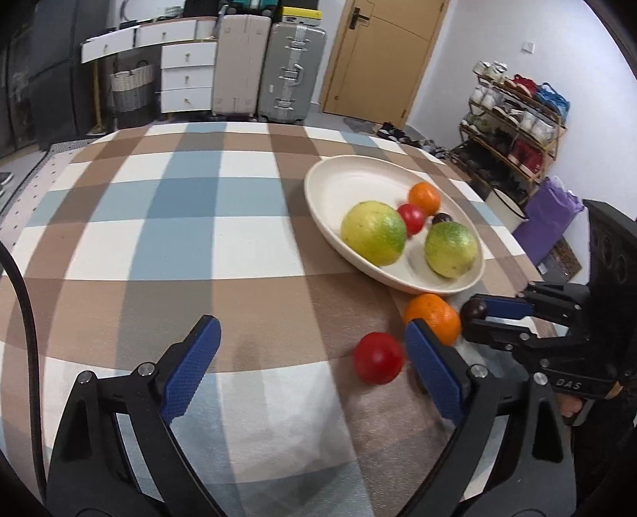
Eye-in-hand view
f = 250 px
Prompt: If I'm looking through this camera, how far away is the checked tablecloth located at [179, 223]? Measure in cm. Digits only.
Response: 23.8

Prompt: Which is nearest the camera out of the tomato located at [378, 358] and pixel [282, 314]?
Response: tomato located at [378, 358]

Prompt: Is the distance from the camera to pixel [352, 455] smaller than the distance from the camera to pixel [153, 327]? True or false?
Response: True

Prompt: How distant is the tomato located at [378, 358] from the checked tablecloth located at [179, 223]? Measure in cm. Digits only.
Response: 23.6

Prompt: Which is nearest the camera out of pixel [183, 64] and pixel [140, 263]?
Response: pixel [140, 263]

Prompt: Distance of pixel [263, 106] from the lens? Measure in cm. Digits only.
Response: 174.2

